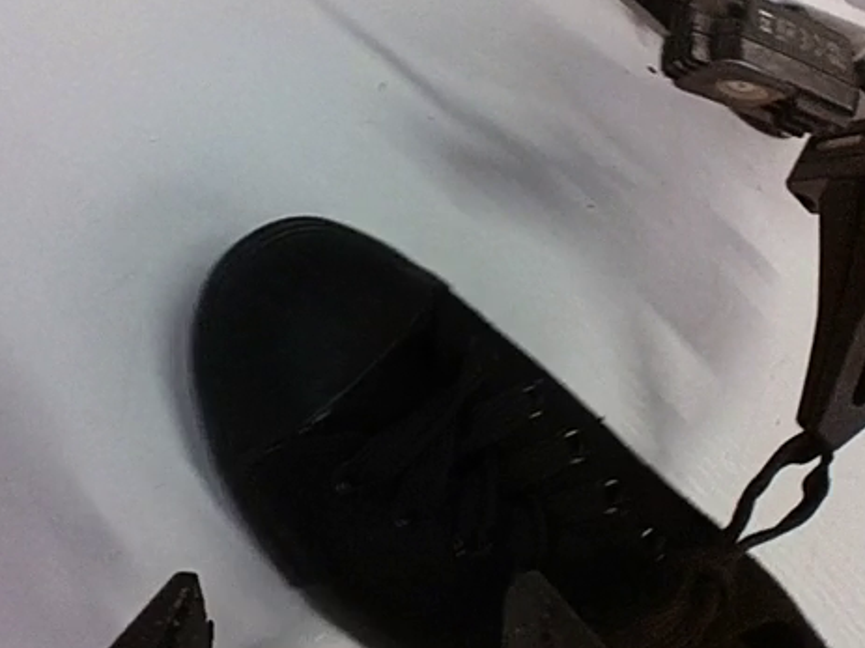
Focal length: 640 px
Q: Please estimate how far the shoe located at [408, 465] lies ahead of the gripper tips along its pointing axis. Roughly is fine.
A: About 5 cm.
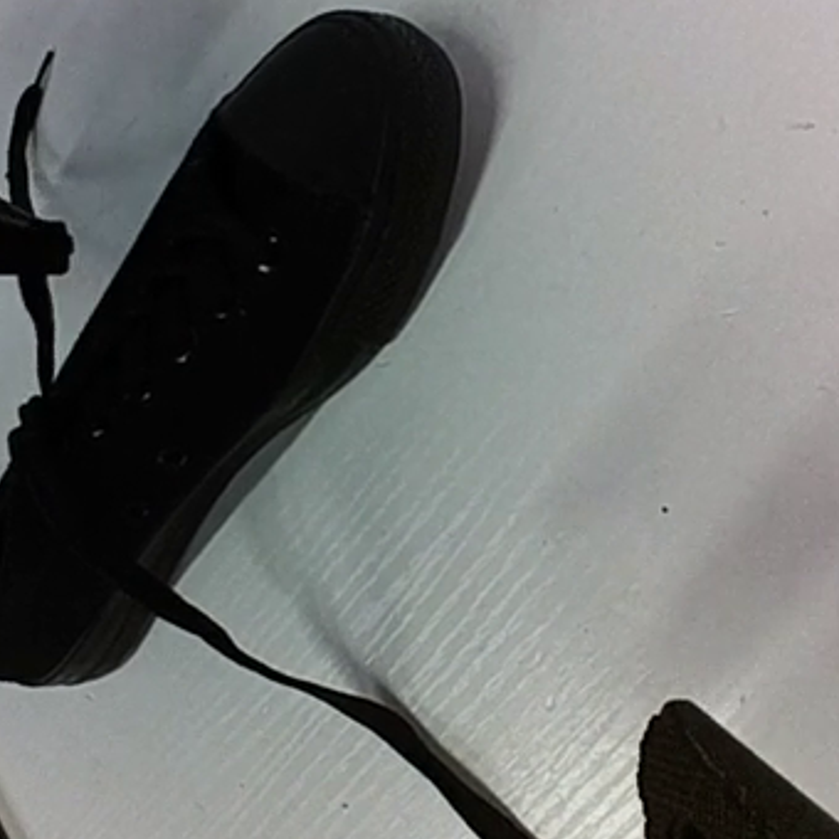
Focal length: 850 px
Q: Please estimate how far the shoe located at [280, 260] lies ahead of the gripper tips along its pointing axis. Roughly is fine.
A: About 14 cm.
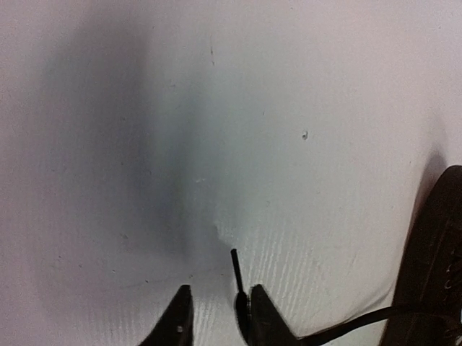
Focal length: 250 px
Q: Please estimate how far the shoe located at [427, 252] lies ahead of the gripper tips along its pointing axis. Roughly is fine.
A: About 3 cm.
